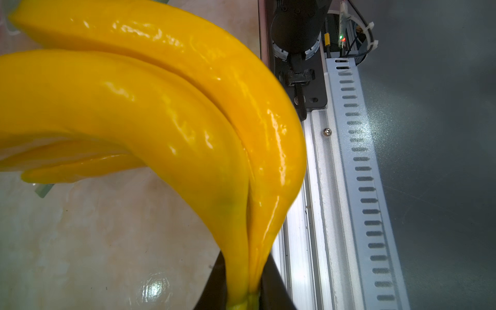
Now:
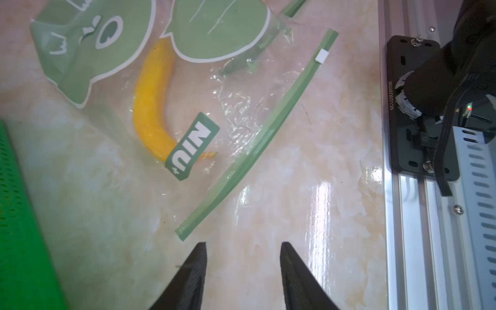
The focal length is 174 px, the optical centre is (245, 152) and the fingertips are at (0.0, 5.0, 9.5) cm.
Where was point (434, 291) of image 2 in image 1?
[312, 221]
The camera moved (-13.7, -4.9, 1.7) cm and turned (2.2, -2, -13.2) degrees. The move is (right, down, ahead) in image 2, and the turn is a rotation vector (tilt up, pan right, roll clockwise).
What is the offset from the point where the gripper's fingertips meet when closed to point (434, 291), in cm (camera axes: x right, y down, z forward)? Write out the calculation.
Match in image 1: (312, 221)
Lens distortion: small
With the camera's turn undone = (312, 221) rotated by (-2.2, 2, 13.2) degrees = (301, 244)
Shift in x = 301 − 434 = -133 px
Pixels from centre = 301 − 245 = 56 px
Depth = (focal length × move right − pixels from centre × move ahead) ÷ shift = (174 × (-13.7) − 56 × 1.7) ÷ (-133) = (-2383.8 − 95.2) ÷ (-133) = -2479 ÷ (-133) = 18.6 cm
Right of the camera ≈ 20.3 cm
Down from the camera ≈ 14.0 cm
From the fingertips = (right, down, depth) − fingertips = (20.3, 14.0, 18.6) − (0.0, 5.0, 9.5) = (20.3, 9.0, 9.1) cm
Between the fingers? no
